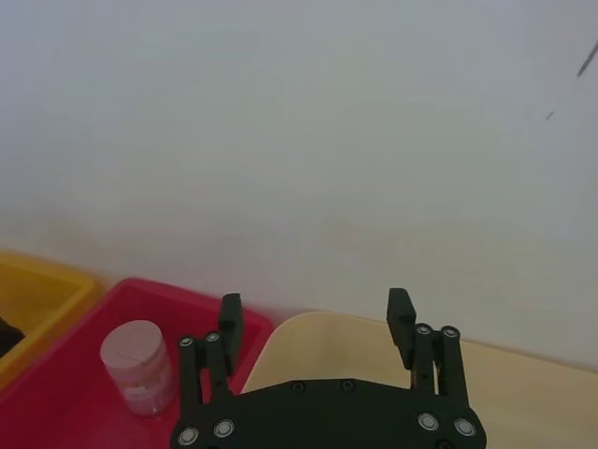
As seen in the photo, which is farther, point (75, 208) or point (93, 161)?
point (75, 208)

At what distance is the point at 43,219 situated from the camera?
39.3 centimetres

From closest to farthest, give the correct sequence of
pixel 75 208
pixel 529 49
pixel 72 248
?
pixel 529 49, pixel 75 208, pixel 72 248

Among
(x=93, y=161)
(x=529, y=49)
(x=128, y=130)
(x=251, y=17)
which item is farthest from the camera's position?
(x=93, y=161)

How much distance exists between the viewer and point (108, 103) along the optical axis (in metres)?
0.292

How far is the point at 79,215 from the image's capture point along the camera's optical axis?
0.375m

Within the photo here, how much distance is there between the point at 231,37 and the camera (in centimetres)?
24.0

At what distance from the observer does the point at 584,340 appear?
0.980ft

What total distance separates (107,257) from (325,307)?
0.242 metres

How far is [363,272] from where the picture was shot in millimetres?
320

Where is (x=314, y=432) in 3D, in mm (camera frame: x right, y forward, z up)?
(4, 98, -56)

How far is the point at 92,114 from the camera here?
0.992 ft

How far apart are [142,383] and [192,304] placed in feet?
0.279

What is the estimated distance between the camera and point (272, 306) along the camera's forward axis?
0.373m

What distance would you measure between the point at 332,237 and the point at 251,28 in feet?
0.541

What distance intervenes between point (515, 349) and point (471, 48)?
0.257 metres

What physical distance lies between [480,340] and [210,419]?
0.971 ft

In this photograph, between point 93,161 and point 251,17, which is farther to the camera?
point 93,161

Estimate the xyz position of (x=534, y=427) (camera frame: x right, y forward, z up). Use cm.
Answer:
(21.5, 33.3, -18.6)

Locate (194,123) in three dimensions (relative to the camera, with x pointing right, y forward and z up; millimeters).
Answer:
(-80, 281, 78)

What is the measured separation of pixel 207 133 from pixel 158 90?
0.047 m

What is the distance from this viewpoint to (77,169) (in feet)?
1.117

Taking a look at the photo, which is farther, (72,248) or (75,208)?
(72,248)
